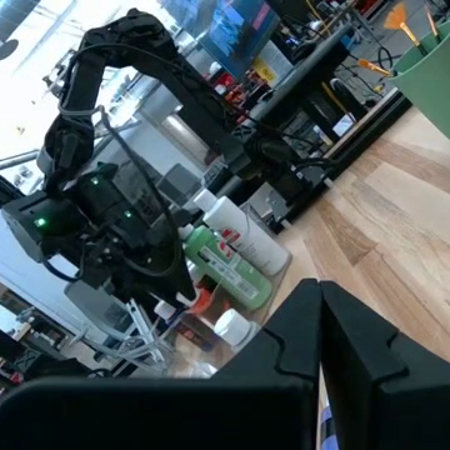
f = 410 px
What's the grasp width for the bottle located at column 229, row 223 in inches?
1.9 inches

Please compare the bottle located at column 229, row 223 and the green cup and say which is nearer to the camera.
The green cup

Can u tell how long the bottle located at column 229, row 223 is
Report lengths in inches.
6.7 inches

